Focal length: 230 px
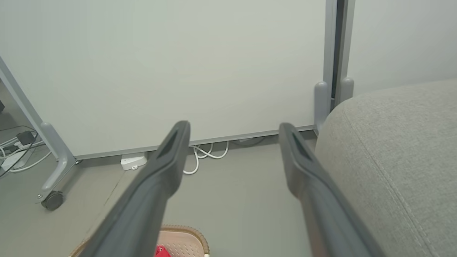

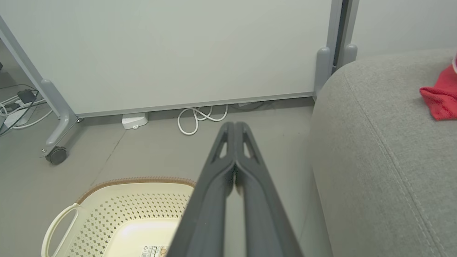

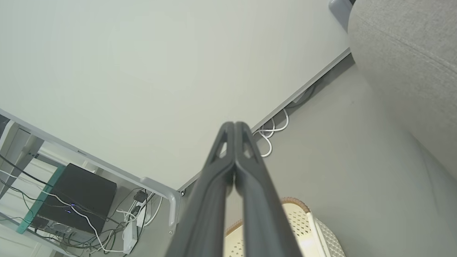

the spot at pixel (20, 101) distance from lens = 73 centimeters
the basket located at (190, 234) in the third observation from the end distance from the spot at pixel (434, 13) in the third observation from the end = 83 centimeters
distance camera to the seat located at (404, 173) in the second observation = 23 centimeters
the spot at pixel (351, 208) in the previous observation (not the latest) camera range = 29 centimeters
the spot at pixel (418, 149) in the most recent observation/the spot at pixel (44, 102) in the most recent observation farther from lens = the spot at pixel (44, 102) in the most recent observation
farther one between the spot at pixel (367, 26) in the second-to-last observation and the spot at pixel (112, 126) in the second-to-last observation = the spot at pixel (112, 126) in the second-to-last observation
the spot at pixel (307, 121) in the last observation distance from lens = 78 centimeters
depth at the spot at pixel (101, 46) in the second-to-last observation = 70 centimeters
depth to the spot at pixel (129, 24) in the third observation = 61 centimeters
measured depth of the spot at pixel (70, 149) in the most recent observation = 86 centimeters
